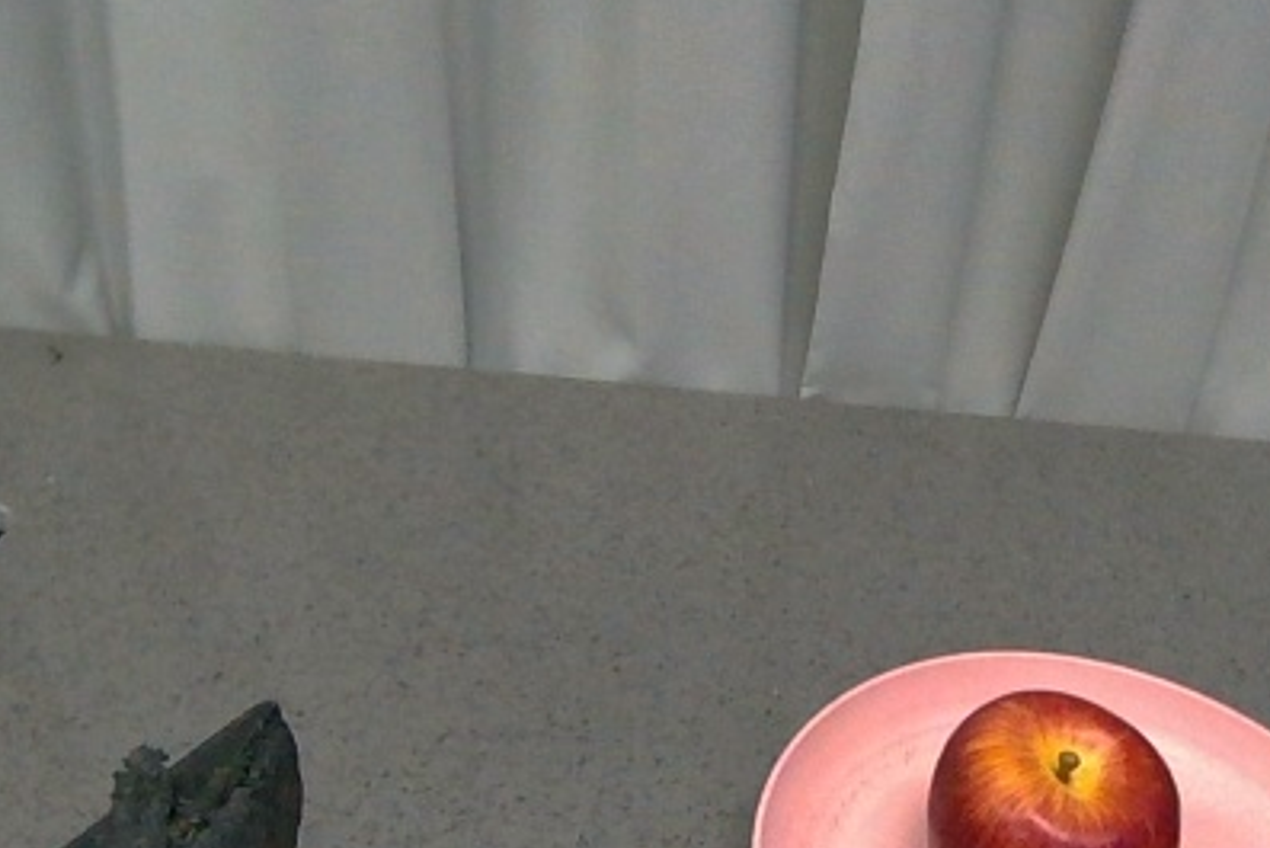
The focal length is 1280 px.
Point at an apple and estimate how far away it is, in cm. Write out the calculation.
Location: (1057, 801)
Opposite edges: (929, 828), (1178, 828)
Apparent size = 1178 - 929 = 249 px
Physical size: about 7.6 cm
Depth = focal length * physical size / apparent size = 1280 * 7.6 / 249 = 39.1 cm
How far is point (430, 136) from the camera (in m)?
0.689
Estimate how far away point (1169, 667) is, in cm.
56.4
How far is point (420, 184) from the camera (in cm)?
70.5
